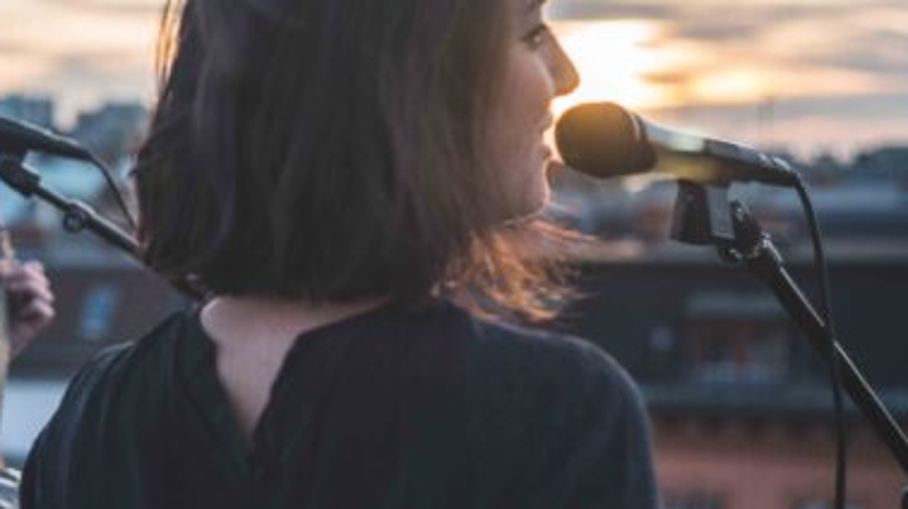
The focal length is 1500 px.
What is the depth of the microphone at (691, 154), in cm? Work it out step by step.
Edge pixels: (556, 152), (791, 166)
Actual span across the line of sight: about 26.3 cm
Apparent span = sqrt((791 - 556)^2 + (166 - 152)^2) = 235 px
Depth = focal length * actual span / apparent span = 1500 * 26.3 / 235 = 167.9 cm
